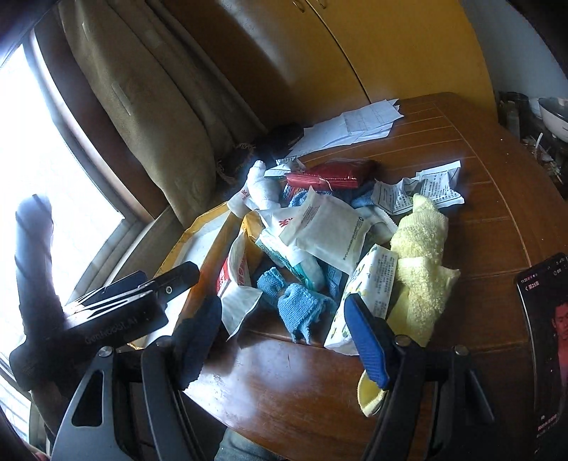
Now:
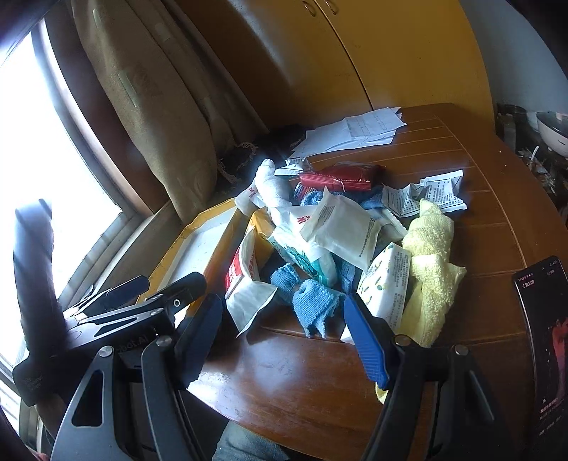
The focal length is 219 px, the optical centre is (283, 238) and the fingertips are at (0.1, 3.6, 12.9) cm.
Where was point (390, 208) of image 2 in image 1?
[381, 206]
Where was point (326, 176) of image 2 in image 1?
[312, 175]
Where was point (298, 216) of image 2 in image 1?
[280, 218]
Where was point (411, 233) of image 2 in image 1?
[399, 232]
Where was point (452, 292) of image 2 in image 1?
[442, 298]
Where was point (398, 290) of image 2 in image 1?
[380, 297]
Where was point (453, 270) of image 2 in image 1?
[444, 273]
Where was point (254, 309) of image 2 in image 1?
[241, 313]
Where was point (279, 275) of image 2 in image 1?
[265, 279]
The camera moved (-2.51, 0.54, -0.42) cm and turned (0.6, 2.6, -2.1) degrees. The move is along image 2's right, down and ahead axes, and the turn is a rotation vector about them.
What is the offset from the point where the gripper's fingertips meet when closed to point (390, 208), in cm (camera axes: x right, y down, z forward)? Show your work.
In image 1: (381, 206)
Lens distortion: too large to triangulate
Depth by eye: about 23.3 cm
Right of the camera: about 12.6 cm
Down from the camera: about -3.5 cm
From the fingertips = (right, down, depth) - fingertips = (12.6, -3.5, 23.3) - (0.1, 3.6, 12.9) = (12.5, -7.1, 10.4) cm
Between the fingers? no
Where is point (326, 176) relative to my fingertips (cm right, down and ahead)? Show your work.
In image 1: (312, 175)
Lens distortion: small
Without the rotation = (312, 175) rotated by (-0.6, -2.6, 2.1) degrees = (304, 179)
Parallax in x = 304 - 326 = -22 px
Pixels from centre = 304 - 283 = 21 px
Depth = (focal length * move right - pixels from centre * move ahead) / parallax = (219 * (-2.51) - 21 * (-0.42)) / (-22) = (-549.69 - (-8.82)) / (-22) = -540.87 / (-22) = 24.6 cm
Right of the camera: about 5.1 cm
Down from the camera: about -7.4 cm
From the fingertips = (right, down, depth) - fingertips = (5.1, -7.4, 24.6) - (0.1, 3.6, 12.9) = (5.0, -11.0, 11.7) cm
Between the fingers? no
